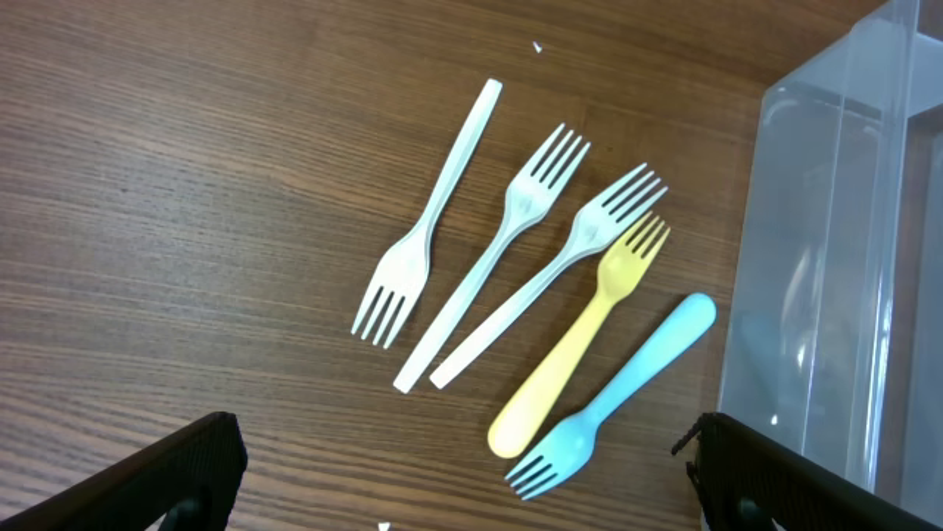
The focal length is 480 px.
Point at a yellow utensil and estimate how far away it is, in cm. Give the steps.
Location: (629, 255)
Edges: (497, 454), (656, 217)
Apparent size = sqrt((656 - 497)**2 + (454 - 217)**2) = 285 px
Physical size ~ 16.4 cm
Distance = focal length * physical size / apparent size = 480 * 16.4 / 285 = 27.6 cm
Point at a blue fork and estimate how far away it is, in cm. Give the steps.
Location: (562, 452)
Edges: (519, 495), (712, 302)
Apparent size = sqrt((712 - 519)**2 + (495 - 302)**2) = 273 px
Physical size ~ 15.5 cm
Distance = focal length * physical size / apparent size = 480 * 15.5 / 273 = 27.3 cm
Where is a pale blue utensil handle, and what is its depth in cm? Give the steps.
Location: (688, 322)
Edges: (590, 419), (710, 299)
Apparent size = sqrt((710 - 590)**2 + (419 - 299)**2) = 170 px
Physical size ~ 10.0 cm
Distance = focal length * physical size / apparent size = 480 * 10.0 / 170 = 28.2 cm
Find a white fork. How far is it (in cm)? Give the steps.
Location: (535, 189)
Edges: (400, 390), (572, 131)
Apparent size = sqrt((572 - 400)**2 + (390 - 131)**2) = 311 px
Physical size ~ 17.7 cm
Distance = focal length * physical size / apparent size = 480 * 17.7 / 311 = 27.3 cm
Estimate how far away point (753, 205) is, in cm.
29.8
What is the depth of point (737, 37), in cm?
31.9
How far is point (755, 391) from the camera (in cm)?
26.8
